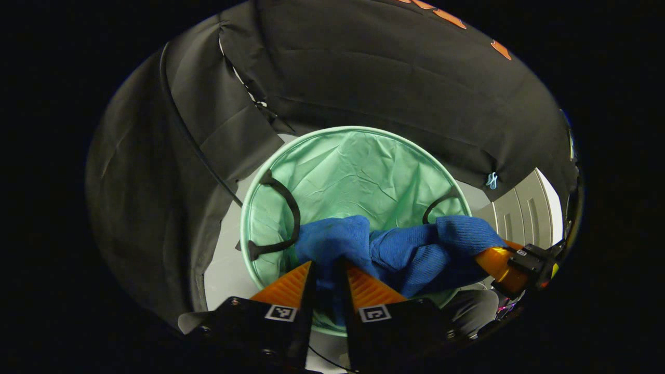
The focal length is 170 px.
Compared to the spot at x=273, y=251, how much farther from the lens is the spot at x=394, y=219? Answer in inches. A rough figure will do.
11
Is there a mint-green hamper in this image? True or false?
true
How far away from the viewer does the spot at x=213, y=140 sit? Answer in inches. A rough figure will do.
25
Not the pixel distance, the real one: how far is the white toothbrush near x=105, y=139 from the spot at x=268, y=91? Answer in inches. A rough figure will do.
not found
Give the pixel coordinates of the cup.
not in the image
